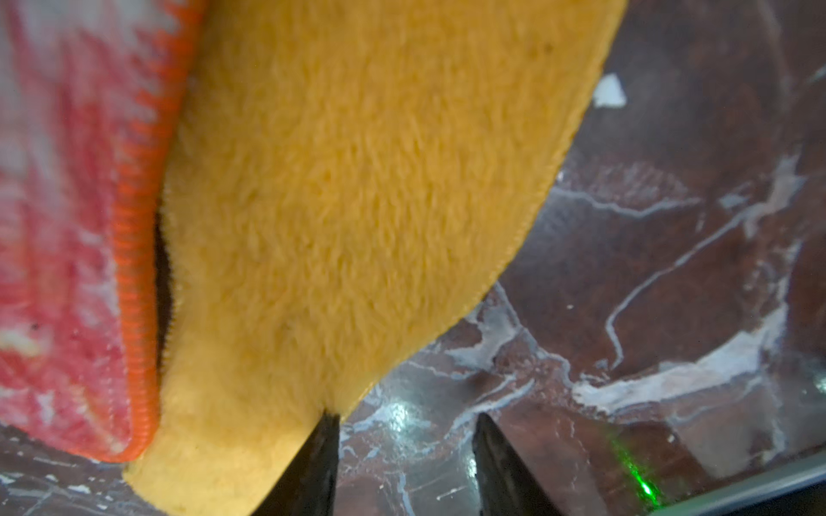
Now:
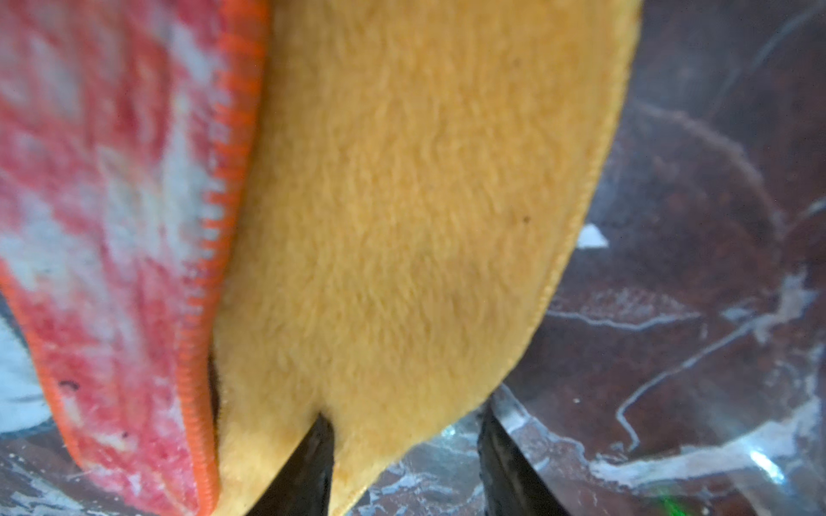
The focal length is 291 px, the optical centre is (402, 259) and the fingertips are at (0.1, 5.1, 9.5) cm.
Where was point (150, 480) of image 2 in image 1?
[67, 400]
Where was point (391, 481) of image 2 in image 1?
[365, 415]
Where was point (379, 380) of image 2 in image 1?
[368, 270]
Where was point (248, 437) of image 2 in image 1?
[203, 349]
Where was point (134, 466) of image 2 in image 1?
[45, 379]
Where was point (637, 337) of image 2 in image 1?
[638, 227]
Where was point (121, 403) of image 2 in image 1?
[31, 276]
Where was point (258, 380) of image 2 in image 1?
[222, 267]
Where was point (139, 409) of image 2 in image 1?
[56, 284]
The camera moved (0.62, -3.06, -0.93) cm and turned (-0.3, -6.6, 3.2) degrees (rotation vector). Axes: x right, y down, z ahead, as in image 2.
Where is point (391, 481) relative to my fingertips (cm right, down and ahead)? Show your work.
Same point in image 1: (365, 415)
Lens distortion: small
Corrected for the turn = (365, 415) rotated by (0.3, 6.6, -3.2) degrees = (407, 413)
Shift in y = 413 − 481 = -68 px
Pixels from centre = 413 − 259 = 154 px
Depth = (focal length × move down − pixels from centre × move ahead) ÷ shift = (291 × (-3.06) − 154 × (-0.93)) ÷ (-68) = (-890.46 − (-143.22)) ÷ (-68) = -747.24 ÷ (-68) = 11.0 cm
Right of the camera ≈ -0.4 cm
Down from the camera ≈ 7.9 cm
From the fingertips = (right, down, depth) − fingertips = (-0.4, 7.9, 11.0) − (0.1, 5.1, 9.5) = (-0.5, 2.8, 1.5) cm
If I closed now, would that point be between the fingertips? no
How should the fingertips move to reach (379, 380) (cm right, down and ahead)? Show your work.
Same point in image 1: (368, 270)
Lens distortion: small
Corrected for the turn = (368, 270) rotated by (0.3, 6.6, -3.2) degrees = (402, 269)
Shift in y = 269 − 380 = -111 px
Pixels from centre = 269 − 259 = 10 px
Depth = (focal length × move down − pixels from centre × move ahead) ÷ shift = (291 × (-3.06) − 10 × (-0.93)) ÷ (-111) = (-890.46 − (-9.3)) ÷ (-111) = -881.16 ÷ (-111) = 7.9 cm
Right of the camera ≈ -0.6 cm
Down from the camera ≈ 3.1 cm
From the fingertips = (right, down, depth) − fingertips = (-0.6, 3.1, 7.9) − (0.1, 5.1, 9.5) = (-0.7, -2.0, -1.6) cm
If I closed now, would that point be between the fingertips? no
